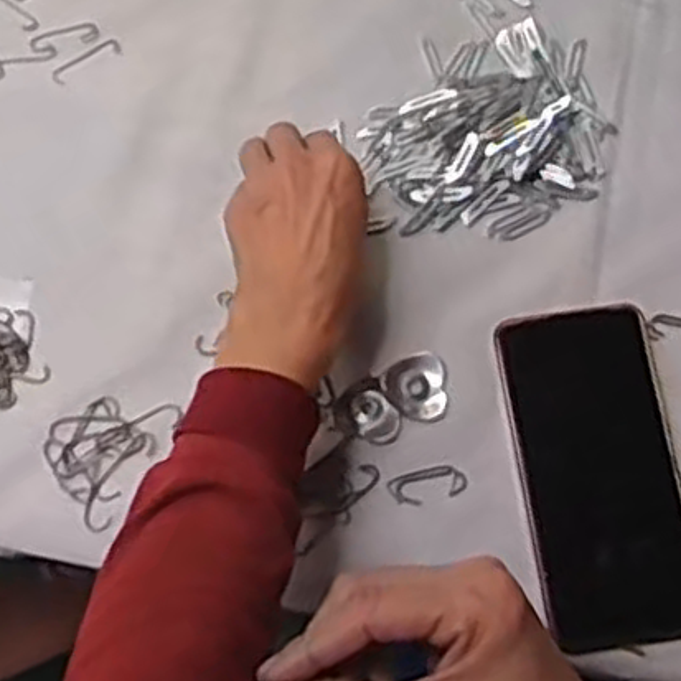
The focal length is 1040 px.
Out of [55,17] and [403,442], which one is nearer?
[403,442]

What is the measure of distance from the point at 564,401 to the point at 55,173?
0.994 ft

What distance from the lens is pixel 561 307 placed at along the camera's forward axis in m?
0.55

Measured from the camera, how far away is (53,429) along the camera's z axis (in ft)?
1.78

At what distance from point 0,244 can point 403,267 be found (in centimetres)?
22.2

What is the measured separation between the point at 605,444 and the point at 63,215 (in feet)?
1.03

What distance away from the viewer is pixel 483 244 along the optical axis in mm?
565

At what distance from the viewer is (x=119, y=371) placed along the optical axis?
1.795 ft

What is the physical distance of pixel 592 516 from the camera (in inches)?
20.33

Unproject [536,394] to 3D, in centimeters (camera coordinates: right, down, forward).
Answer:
(10.0, 2.8, 53.3)

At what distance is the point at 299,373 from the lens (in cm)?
45.4

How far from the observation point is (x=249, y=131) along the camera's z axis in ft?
1.93

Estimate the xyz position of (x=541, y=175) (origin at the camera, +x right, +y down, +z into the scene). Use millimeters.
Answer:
(110, -90, 569)

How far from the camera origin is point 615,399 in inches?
20.83

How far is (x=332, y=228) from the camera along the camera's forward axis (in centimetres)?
48.8

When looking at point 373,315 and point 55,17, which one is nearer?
point 373,315

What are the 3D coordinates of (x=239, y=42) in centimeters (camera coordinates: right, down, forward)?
(-5.8, -17.4, 60.7)

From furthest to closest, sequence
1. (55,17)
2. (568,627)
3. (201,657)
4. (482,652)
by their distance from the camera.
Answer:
(55,17), (568,627), (201,657), (482,652)

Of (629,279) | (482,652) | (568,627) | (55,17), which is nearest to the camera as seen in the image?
(482,652)

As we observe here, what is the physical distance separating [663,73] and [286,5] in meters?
0.22

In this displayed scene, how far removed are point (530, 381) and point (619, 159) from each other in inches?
5.51

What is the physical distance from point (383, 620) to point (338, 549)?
181mm

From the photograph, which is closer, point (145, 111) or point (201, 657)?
point (201, 657)
